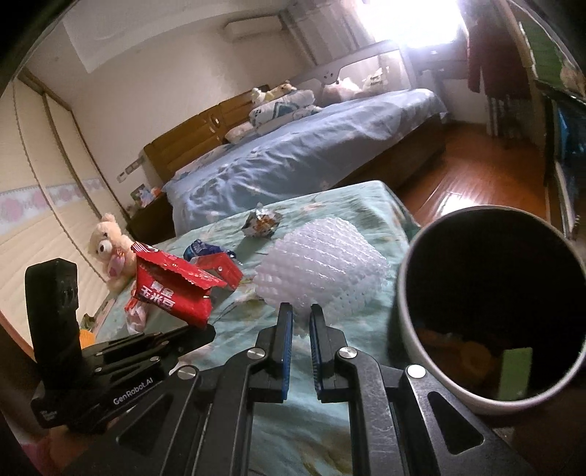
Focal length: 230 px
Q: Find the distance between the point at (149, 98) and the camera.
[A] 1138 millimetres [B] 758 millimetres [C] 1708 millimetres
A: C
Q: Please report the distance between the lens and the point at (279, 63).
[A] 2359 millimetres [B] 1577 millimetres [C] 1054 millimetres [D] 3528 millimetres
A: A
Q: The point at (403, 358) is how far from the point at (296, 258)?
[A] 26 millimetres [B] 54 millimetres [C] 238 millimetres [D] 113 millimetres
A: D
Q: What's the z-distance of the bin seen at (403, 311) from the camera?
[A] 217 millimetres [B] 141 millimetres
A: B
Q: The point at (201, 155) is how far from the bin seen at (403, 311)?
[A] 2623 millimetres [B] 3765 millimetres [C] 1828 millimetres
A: A
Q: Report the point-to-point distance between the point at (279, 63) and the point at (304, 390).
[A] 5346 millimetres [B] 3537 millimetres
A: B
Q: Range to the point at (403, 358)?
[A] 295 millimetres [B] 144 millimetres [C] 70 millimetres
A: B
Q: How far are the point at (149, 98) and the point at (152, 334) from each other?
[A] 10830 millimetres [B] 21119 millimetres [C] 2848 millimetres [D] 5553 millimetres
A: C
